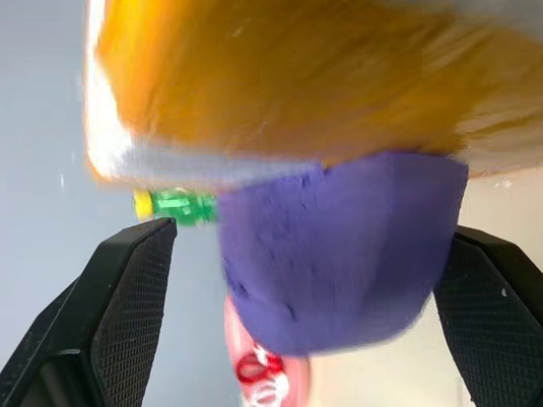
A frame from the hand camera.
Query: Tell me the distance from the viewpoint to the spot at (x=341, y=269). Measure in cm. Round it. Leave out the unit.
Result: 8
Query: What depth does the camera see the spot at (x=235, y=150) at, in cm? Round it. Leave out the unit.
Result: 7
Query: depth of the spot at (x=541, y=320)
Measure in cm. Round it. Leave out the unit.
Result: 6
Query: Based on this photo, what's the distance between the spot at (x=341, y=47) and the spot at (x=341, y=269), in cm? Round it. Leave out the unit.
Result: 4
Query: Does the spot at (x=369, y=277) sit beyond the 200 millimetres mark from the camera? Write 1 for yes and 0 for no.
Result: 0
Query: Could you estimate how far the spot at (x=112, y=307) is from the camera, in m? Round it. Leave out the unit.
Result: 0.06
